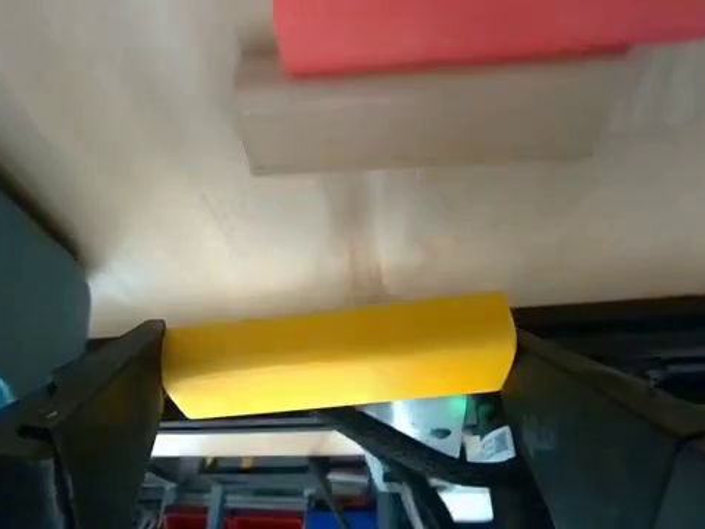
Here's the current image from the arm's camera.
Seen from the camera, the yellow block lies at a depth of 9.9 centimetres.
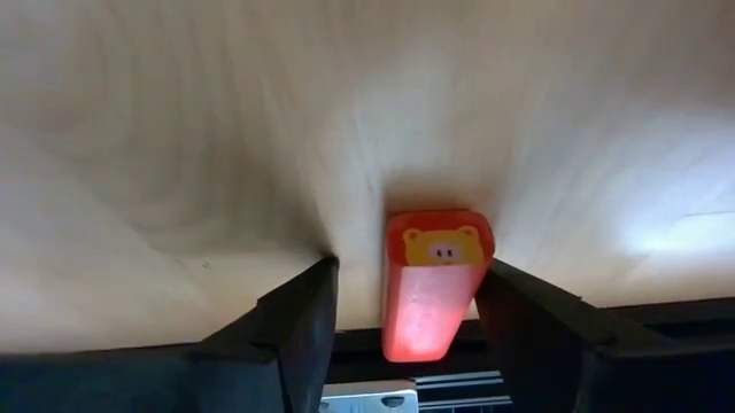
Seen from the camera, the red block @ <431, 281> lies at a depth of 8.7 centimetres.
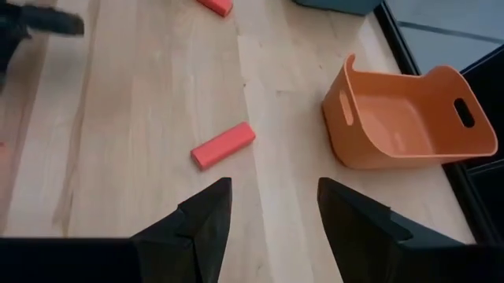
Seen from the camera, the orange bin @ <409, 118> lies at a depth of 40.8 centimetres.
